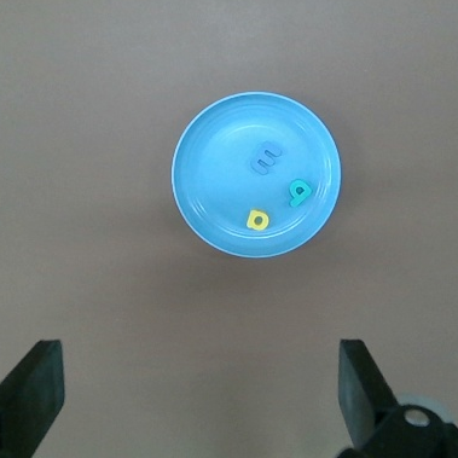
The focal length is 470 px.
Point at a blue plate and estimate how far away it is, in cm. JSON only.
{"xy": [256, 167], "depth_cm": 56.3}
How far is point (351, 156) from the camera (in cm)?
56.7
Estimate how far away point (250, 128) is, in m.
0.556
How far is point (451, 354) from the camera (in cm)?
60.6
